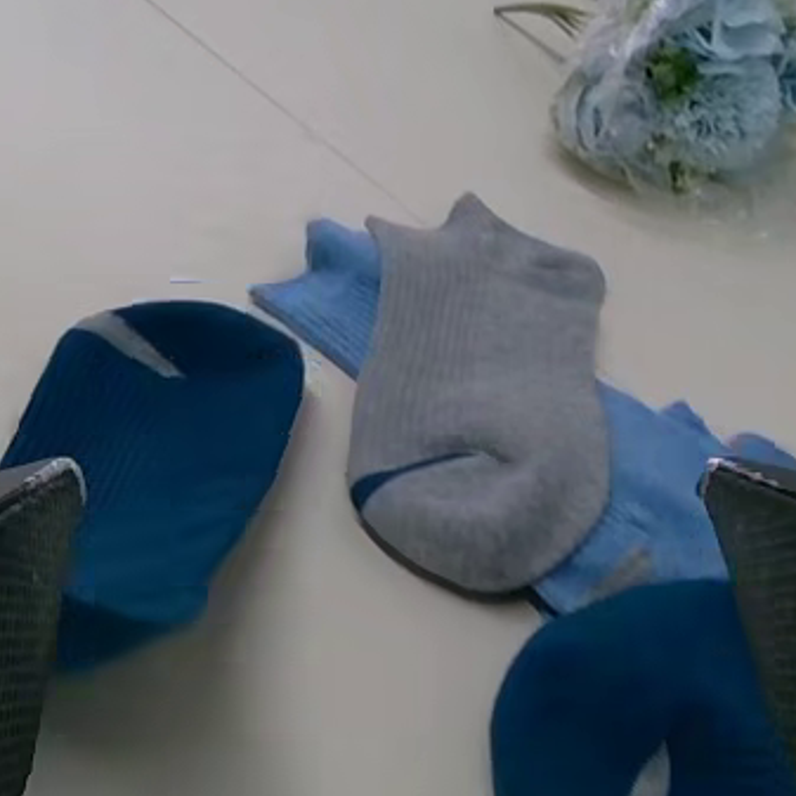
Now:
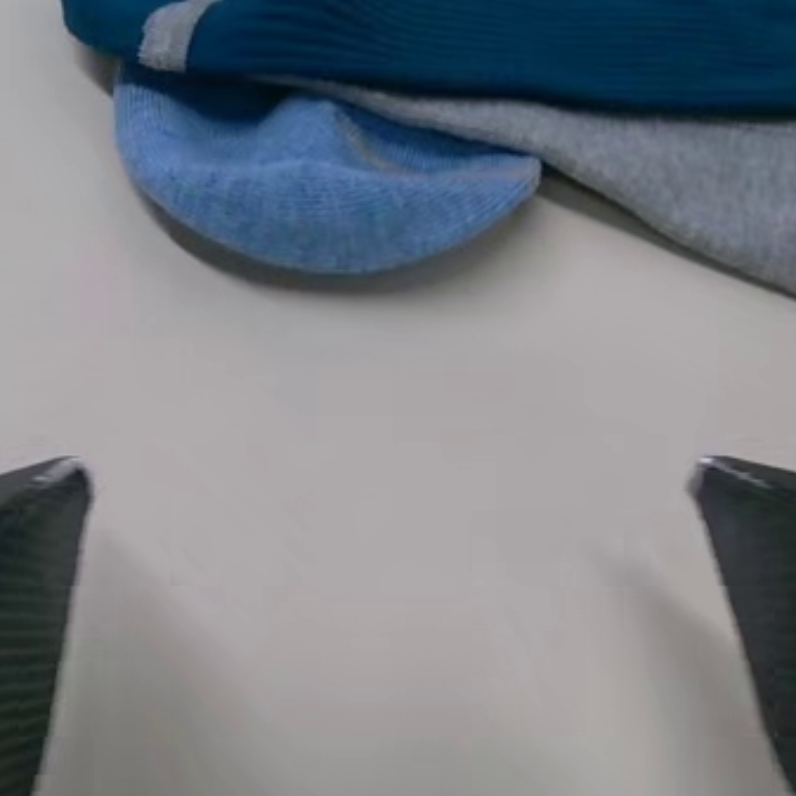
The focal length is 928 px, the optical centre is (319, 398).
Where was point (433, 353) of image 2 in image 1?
out of view
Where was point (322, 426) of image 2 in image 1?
out of view
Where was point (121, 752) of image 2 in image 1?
out of view
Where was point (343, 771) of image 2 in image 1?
out of view
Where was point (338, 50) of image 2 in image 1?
out of view
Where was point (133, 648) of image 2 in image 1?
out of view
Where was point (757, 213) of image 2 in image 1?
out of view
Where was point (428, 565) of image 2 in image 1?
out of view
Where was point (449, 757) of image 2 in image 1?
out of view
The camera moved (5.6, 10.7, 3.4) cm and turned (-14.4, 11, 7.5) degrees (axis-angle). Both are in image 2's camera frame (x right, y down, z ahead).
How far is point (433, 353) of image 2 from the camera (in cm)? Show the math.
In image 1: out of view, so can't triangulate
Depth ≈ 14.9 cm
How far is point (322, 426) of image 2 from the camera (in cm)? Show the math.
In image 1: out of view, so can't triangulate
Depth ≈ 13.6 cm
